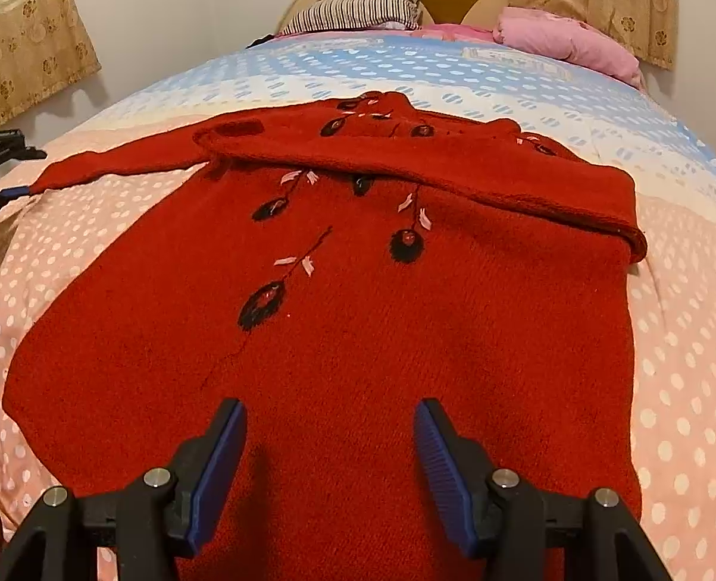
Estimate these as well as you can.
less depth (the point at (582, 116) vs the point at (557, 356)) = point at (557, 356)
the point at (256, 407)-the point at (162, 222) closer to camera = point at (256, 407)
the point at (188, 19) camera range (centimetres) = 158.2
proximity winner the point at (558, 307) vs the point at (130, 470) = point at (130, 470)
